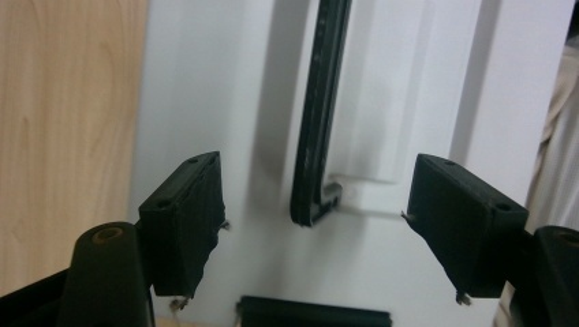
camera to the surface at 535,277 longer than camera to the surface at 38,132? Yes or no? -> no
Give an estimate of the distance between the surface at 48,240 and the surface at 38,132. Use cm. -> Looks like 9.8 cm.
How far off is the surface at 112,172 from whoever took this picture in cm? -> 26.4 cm from the camera.
Is the surface at 66,102 nearer the camera than the surface at 548,244, or is it the reverse? -> the surface at 548,244
What depth would a depth sensor at the camera report for the surface at 114,217 in cm? -> 26.9 cm or so.
The surface at 48,240 — depth in cm? -> Around 26.9 cm.
